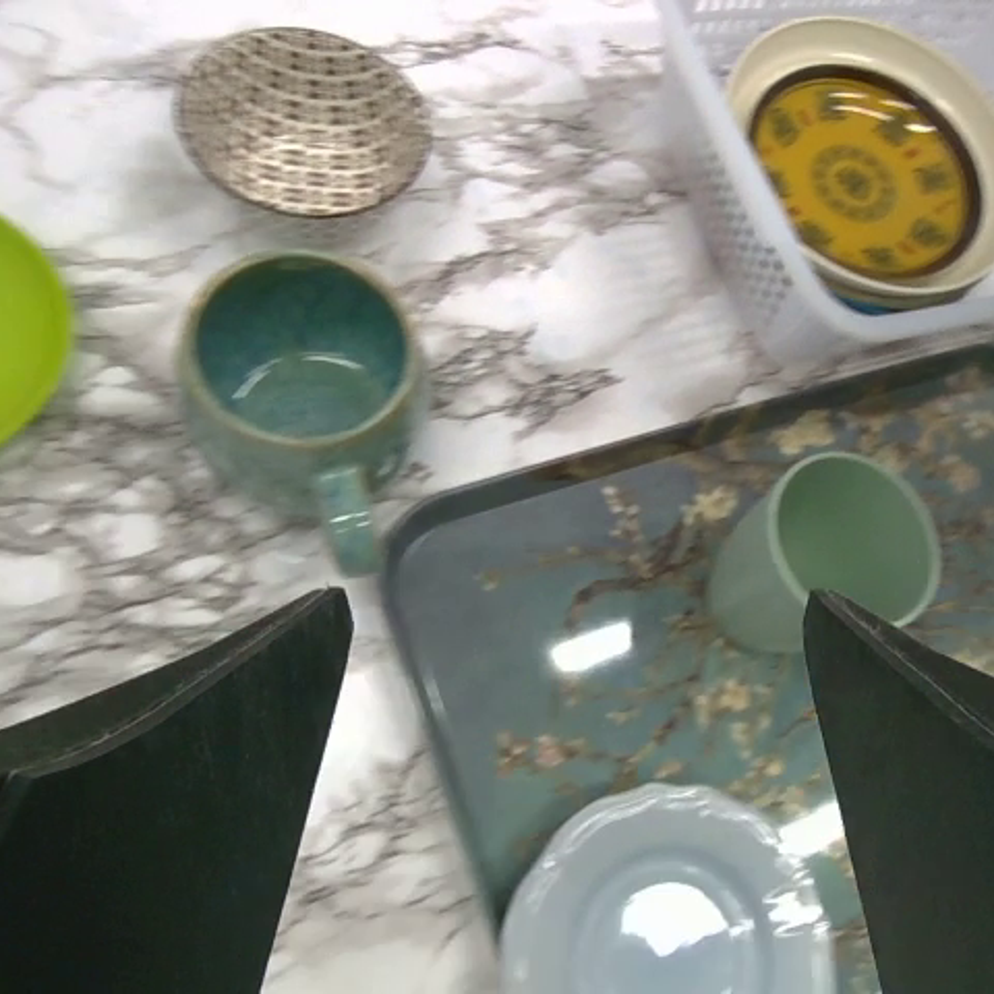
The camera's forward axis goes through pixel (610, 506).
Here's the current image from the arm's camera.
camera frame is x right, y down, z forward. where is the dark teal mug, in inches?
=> (-5.9, -2.9, 15.4)
